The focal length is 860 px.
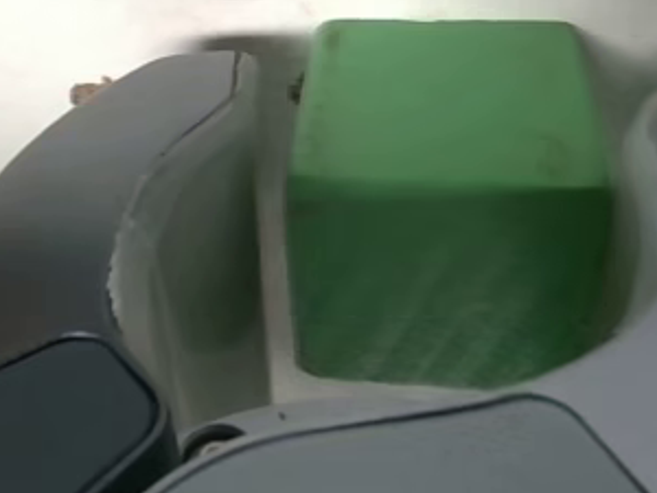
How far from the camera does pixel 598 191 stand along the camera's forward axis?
0.11 m

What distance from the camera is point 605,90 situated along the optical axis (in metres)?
0.14

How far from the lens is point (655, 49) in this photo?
134 mm

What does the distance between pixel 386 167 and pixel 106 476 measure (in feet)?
0.19

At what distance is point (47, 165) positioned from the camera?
0.300ft

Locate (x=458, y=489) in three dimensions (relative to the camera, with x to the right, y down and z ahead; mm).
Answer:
(8, 16, 59)

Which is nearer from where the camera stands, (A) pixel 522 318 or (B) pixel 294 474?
(B) pixel 294 474

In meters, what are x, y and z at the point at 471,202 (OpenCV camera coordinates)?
(0.018, -0.006, 0.109)

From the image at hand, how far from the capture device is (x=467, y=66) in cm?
12.4

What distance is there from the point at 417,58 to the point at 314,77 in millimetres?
16

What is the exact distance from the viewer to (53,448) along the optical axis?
0.217 ft

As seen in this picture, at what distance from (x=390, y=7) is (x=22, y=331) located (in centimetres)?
8.2

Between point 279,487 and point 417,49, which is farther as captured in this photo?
point 417,49

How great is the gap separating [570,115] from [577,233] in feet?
0.05

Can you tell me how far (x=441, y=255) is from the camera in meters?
0.11

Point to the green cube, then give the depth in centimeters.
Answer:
(450,250), 11.3 centimeters

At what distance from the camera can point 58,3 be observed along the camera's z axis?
0.14m

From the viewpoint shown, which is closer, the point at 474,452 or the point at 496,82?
the point at 474,452
